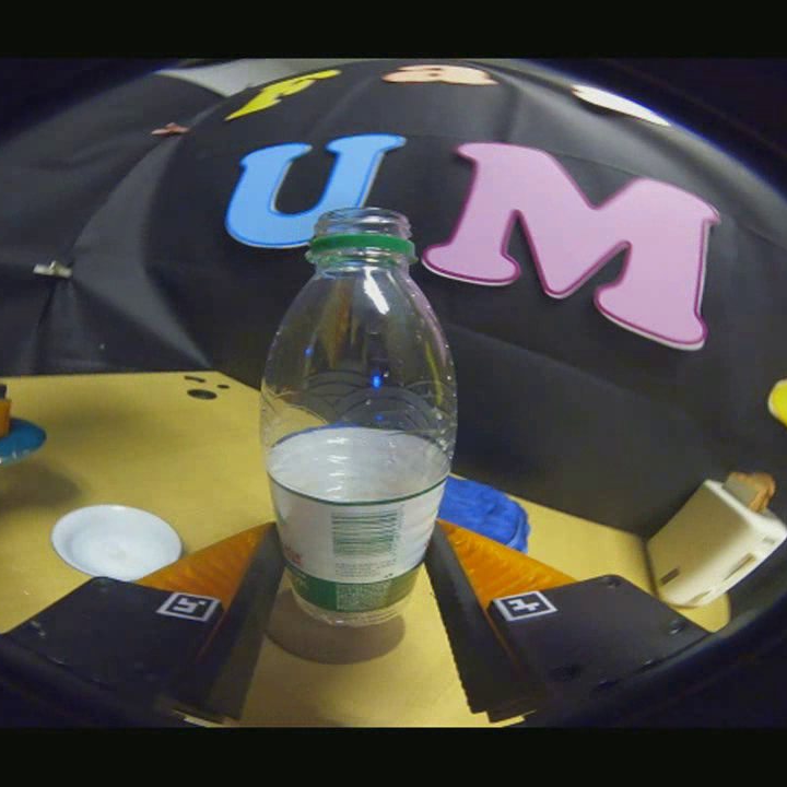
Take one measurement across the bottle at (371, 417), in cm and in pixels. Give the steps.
Real span ≈ 6.1 cm
Edges: (261, 417), (456, 417)
Span in the image = 456 - 261 = 195 px
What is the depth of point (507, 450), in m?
0.45
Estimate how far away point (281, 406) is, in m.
0.10
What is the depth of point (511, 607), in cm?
6.7
